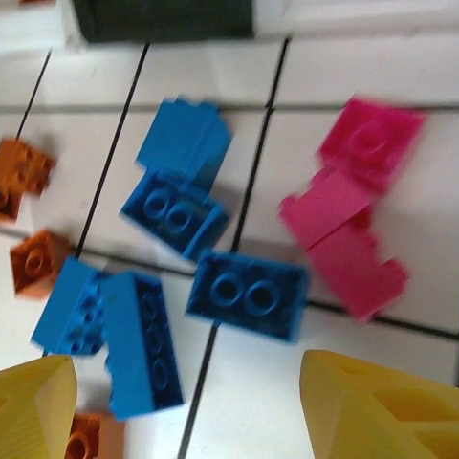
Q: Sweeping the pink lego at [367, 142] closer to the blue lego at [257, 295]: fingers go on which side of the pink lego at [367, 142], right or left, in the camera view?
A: right
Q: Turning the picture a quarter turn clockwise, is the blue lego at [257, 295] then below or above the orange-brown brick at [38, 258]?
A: below
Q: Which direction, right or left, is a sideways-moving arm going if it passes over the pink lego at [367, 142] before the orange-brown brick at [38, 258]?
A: left
